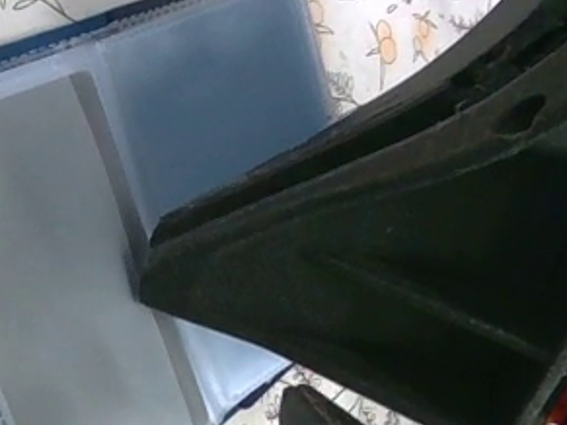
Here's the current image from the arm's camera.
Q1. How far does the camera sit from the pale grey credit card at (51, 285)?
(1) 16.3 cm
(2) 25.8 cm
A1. (1) 16.3 cm

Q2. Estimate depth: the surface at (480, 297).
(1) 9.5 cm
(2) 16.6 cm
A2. (2) 16.6 cm

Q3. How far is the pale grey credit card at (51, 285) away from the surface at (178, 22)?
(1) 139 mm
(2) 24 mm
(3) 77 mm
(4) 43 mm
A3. (3) 77 mm

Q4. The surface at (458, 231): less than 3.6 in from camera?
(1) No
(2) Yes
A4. (1) No

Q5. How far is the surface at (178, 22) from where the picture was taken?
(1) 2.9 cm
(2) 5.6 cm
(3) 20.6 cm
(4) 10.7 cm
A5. (3) 20.6 cm

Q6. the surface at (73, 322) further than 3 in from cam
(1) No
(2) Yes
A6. (2) Yes

